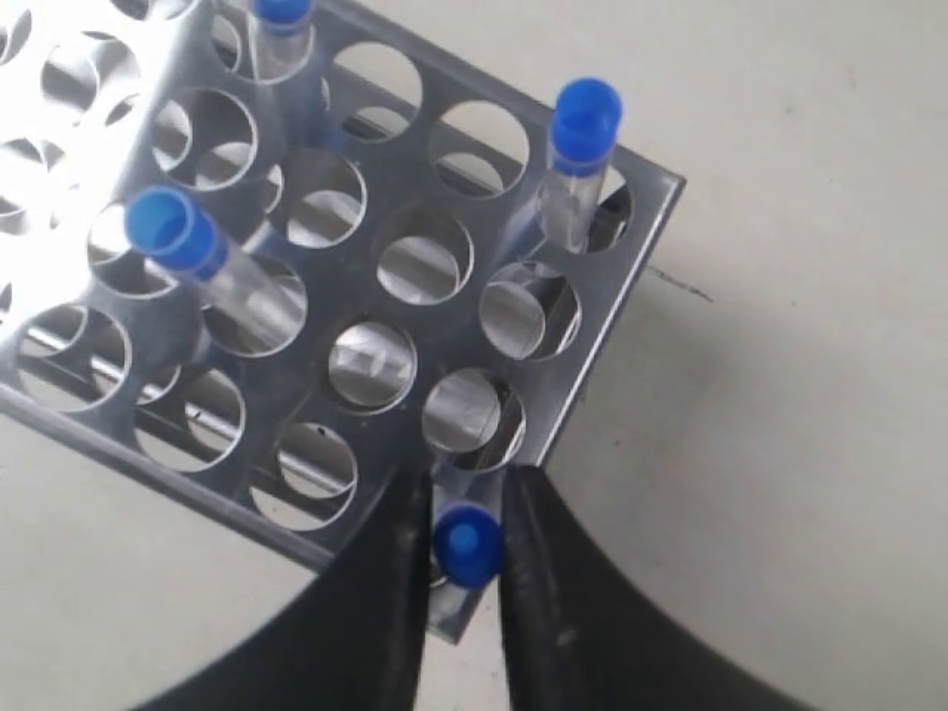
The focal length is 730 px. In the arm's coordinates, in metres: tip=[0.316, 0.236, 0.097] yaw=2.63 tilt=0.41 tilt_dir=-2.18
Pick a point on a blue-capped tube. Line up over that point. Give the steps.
Blue-capped tube: at (468, 545)
Where the gripper would land: (469, 518)
Error right in the image ~ 0.000 m
Error up in the image ~ -0.001 m
Image right, in the arm's axes = (cos(yaw), sin(yaw)) = (cos(2.63), sin(2.63)) = (-0.872, 0.490)
Image up, in the arm's axes = (-sin(yaw), cos(yaw)) = (-0.490, -0.872)
Move = error right * image right + error up * image up = 0.000 * (-0.872, 0.490) + (-0.001) * (-0.490, -0.872) = (0.000, 0.001) m
Target = tip + move = (0.316, 0.236) + (0.000, 0.001) = (0.316, 0.237) m
Distance to move = sqrt(0.000**2 + 0.001**2) = 0.001 m
Lined up already (within 0.02 m)? 0.001 < 0.02, so yes
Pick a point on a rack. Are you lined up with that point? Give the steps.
Rack: at (372, 126)
Where the gripper would land: (469, 518)
Error right in the image ~ -0.021 m
Error up in the image ~ 0.078 m
Image right, in the arm's axes = (cos(yaw), sin(yaw)) = (cos(2.63), sin(2.63)) = (-0.872, 0.490)
Image up, in the arm's axes = (-sin(yaw), cos(yaw)) = (-0.490, -0.872)
Move = error right * image right + error up * image up = -0.021 * (-0.872, 0.490) + 0.078 * (-0.490, -0.872) = (-0.020, -0.078) m
Target = tip + move = (0.316, 0.236) + (-0.020, -0.078) = (0.296, 0.158) m
Distance to move = sqrt((-0.020)**2 + (-0.078)**2) = 0.081 m
Lined up (within 0.02 m)? 0.081 >= 0.02, so no
